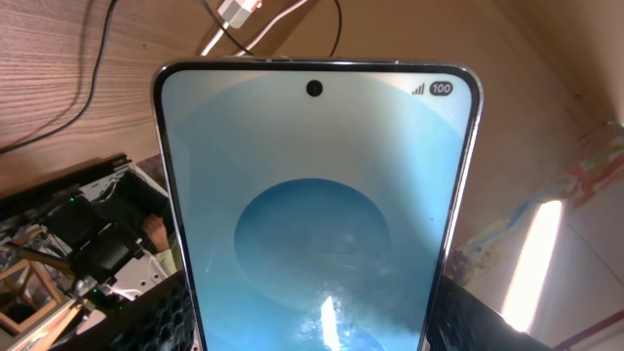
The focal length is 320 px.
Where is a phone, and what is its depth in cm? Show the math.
Position in the image: (317, 147)
Opposite edges: (172, 204), (457, 204)
Apparent span = 457 - 172 = 285 px
Physical span: about 7.0 cm
Distance = focal length * physical span / apparent span = 320 * 7.0 / 285 = 7.9 cm
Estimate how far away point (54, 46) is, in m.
0.274
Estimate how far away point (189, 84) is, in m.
0.068
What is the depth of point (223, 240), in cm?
8.2
